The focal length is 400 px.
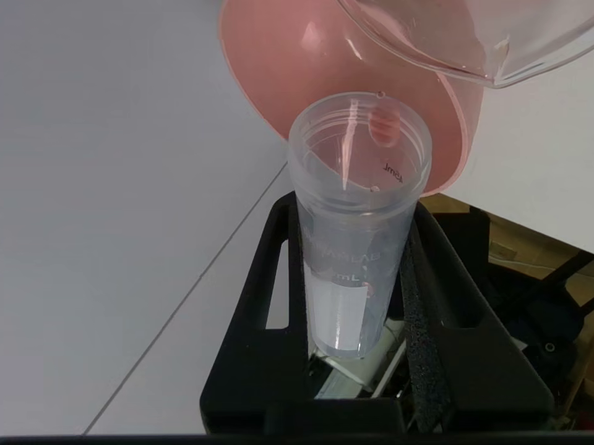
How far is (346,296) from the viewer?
0.123m

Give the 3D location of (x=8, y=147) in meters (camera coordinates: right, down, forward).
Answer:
(-0.159, -0.042, 0.227)

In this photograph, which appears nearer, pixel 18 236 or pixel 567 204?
pixel 18 236

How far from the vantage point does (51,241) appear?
0.269 m

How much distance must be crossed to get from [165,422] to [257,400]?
453mm

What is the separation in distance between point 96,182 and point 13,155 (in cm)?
5.3

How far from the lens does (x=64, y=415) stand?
33.8cm

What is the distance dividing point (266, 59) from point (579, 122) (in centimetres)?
18.9

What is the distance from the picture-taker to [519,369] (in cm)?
6.7

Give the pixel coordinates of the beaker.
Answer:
(482, 55)

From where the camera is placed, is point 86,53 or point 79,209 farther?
point 79,209

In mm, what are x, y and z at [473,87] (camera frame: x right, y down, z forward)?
(76, -59, 168)

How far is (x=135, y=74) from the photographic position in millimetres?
267

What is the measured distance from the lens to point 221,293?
0.440m

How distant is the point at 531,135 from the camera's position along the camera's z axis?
0.806ft

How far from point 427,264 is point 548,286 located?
1.220 meters

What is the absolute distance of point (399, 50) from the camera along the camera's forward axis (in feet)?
0.378

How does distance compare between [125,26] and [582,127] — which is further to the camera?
[125,26]
